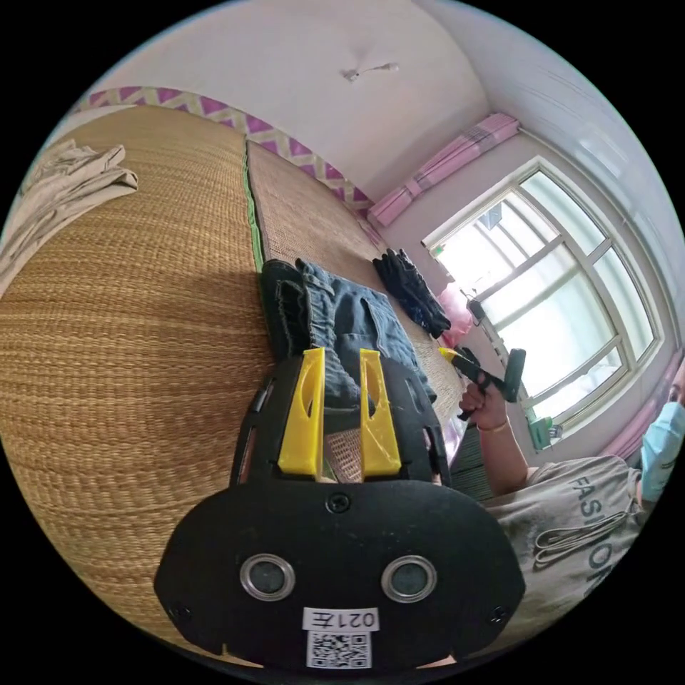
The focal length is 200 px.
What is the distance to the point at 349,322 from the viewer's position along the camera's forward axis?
1.022 feet

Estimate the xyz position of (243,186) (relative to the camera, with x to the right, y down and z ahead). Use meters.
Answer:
(-0.287, -0.458, 0.415)

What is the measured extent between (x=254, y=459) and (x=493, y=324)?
1988mm

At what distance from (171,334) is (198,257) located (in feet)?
0.425

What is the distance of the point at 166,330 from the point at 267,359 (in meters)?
0.121

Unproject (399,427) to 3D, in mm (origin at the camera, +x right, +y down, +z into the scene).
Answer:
(22, 31, 75)

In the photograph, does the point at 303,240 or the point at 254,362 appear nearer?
the point at 254,362

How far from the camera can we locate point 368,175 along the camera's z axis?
1.503 metres

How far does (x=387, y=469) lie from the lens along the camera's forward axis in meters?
0.061

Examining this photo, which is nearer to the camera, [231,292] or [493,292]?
[231,292]

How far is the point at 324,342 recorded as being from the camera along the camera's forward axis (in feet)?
0.814

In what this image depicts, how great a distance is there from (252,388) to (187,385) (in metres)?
0.069

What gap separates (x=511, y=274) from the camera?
4.387 feet

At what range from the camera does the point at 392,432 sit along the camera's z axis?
0.241 feet

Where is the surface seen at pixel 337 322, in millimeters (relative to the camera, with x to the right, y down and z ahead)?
(-11, -40, 303)

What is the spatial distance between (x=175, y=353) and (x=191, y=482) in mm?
116

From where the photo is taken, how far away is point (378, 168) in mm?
1454

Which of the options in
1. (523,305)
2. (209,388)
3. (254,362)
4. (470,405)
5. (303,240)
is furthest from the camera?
(523,305)

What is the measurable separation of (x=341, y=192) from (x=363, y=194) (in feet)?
0.787

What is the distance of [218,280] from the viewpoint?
229mm

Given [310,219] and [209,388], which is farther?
[310,219]

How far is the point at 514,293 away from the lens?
4.456 ft

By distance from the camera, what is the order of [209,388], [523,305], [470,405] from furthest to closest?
[523,305] > [470,405] > [209,388]
